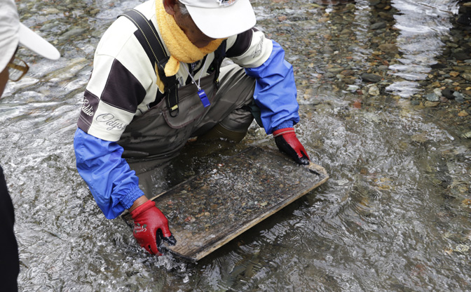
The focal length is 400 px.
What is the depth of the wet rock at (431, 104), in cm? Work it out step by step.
Edges: (423, 103), (438, 104)
Actual span ≈ 13.8 cm
Apparent span = √((438 - 423)² + (104 - 103)²) = 15 px
Distance = focal length · actual span / apparent span = 400 · 13.8 / 15 = 368.0 cm
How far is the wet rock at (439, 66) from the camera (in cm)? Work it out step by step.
Edges: (430, 66), (446, 66)
Actual span ≈ 17.2 cm
Apparent span = 446 - 430 = 16 px
Distance = focal length · actual span / apparent span = 400 · 17.2 / 16 = 430.0 cm
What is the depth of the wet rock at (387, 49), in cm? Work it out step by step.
Edges: (378, 47), (398, 49)
Actual span ≈ 22.8 cm
Apparent span = √((398 - 378)² + (49 - 47)²) = 20 px
Distance = focal length · actual span / apparent span = 400 · 22.8 / 20 = 456.0 cm
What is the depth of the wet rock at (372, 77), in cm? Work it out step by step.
Edges: (360, 77), (382, 78)
Actual span ≈ 21.7 cm
Apparent span = √((382 - 360)² + (78 - 77)²) = 22 px
Distance = focal length · actual span / apparent span = 400 · 21.7 / 22 = 394.5 cm
